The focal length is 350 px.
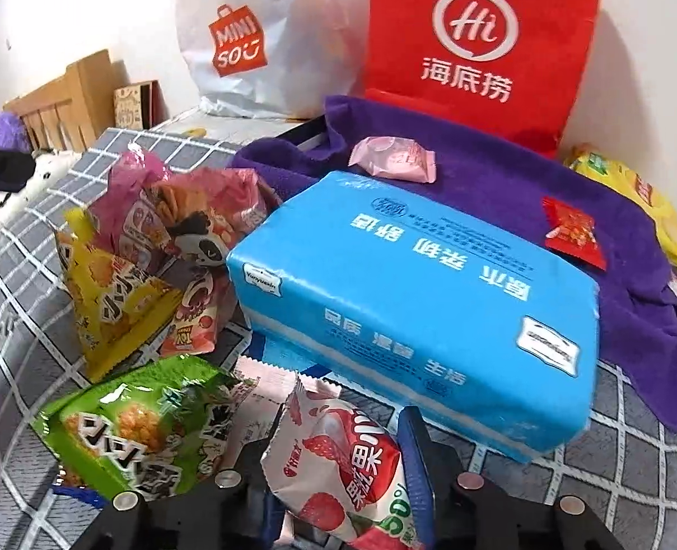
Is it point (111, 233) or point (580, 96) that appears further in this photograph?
point (580, 96)

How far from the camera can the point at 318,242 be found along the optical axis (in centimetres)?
13.9

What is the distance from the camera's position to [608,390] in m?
0.15

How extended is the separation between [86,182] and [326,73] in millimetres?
300

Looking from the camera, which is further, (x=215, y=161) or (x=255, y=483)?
(x=215, y=161)

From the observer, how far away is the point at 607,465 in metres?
0.12

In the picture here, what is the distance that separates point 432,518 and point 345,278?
3.38 inches

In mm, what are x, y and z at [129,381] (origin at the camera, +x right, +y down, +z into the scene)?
(-70, 32, 96)

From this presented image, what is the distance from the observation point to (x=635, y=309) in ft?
0.58

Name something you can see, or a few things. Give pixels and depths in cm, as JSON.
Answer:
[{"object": "strawberry snack packet", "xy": [342, 471], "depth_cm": 8.4}, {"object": "blue tissue pack", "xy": [415, 304], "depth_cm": 11.8}, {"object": "green snack bag", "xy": [135, 433], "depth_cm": 8.8}]

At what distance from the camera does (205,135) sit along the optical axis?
371 millimetres

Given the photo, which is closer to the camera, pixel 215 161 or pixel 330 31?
pixel 215 161

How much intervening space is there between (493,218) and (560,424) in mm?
192

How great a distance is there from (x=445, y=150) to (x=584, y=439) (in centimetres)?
29.0

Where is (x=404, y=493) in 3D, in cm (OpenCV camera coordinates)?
(1.8, 6.1, 8.2)

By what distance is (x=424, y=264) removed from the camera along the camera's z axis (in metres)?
0.13

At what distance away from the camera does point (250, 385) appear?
0.14 metres

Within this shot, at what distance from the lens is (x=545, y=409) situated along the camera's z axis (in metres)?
0.09
